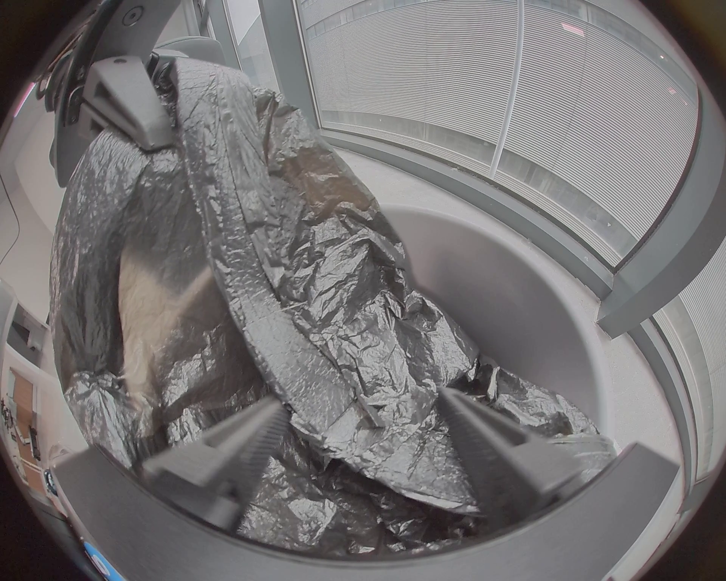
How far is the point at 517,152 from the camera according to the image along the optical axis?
34.3cm

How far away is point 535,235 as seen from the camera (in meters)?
0.380

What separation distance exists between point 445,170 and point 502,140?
19.0 centimetres

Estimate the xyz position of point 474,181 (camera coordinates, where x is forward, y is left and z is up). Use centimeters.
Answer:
(47.6, -32.6, 31.8)

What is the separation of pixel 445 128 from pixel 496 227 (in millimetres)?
335

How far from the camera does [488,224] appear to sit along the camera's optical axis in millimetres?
442

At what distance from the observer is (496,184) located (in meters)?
0.447

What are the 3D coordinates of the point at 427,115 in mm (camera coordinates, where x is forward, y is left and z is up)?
(460, -201, 539)

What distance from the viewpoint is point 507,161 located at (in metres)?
0.381

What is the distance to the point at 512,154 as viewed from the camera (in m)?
0.356

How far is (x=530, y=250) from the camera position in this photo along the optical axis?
38.5cm

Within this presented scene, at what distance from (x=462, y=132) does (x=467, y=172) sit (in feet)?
0.402

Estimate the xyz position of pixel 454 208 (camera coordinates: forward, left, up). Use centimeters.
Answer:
(48.1, -25.2, 22.4)

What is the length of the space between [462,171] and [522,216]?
0.233 meters

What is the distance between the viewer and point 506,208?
413 millimetres

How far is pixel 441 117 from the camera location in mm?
433
